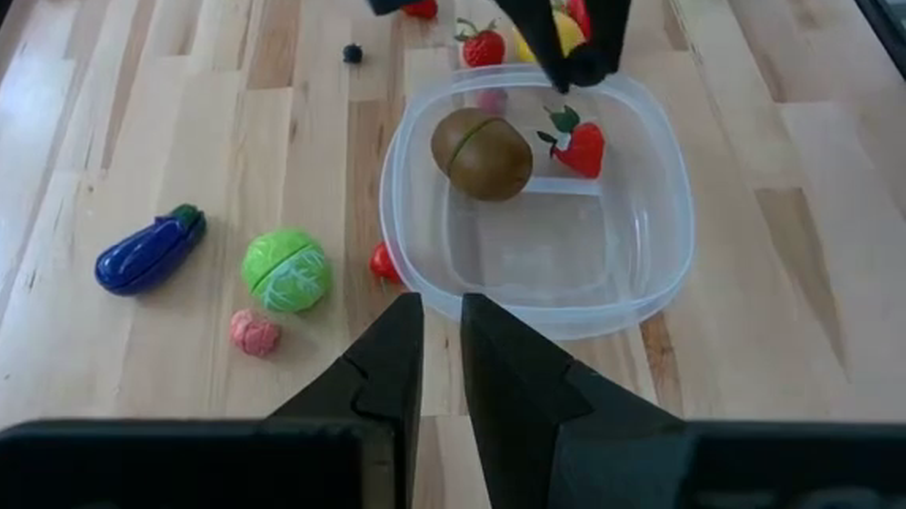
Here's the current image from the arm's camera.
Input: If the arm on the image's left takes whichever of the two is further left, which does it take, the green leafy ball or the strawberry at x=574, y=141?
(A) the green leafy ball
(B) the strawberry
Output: (A) the green leafy ball
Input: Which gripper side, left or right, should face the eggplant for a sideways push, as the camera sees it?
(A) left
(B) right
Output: (A) left
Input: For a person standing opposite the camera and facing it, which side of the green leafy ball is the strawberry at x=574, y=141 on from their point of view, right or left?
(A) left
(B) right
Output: (A) left
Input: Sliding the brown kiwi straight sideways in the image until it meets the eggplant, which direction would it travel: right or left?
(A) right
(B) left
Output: (B) left
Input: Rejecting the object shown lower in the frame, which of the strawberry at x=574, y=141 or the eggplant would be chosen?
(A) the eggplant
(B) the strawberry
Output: (B) the strawberry
